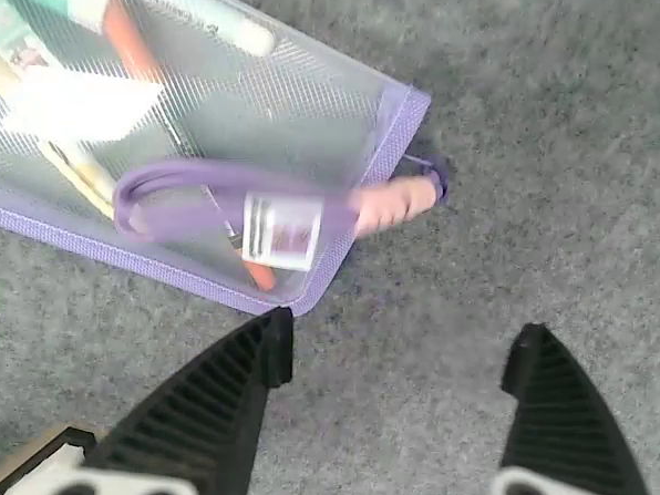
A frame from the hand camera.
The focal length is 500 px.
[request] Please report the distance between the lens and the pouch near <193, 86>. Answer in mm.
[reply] Approximately 216 mm.
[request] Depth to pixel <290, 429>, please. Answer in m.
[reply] Roughly 0.268 m.
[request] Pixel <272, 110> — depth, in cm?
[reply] Estimated at 22.1 cm.
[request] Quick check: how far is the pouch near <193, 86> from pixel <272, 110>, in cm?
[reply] Best guess: 3.5 cm.
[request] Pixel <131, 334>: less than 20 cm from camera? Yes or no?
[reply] No.
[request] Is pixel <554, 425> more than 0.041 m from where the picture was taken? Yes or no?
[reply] Yes.
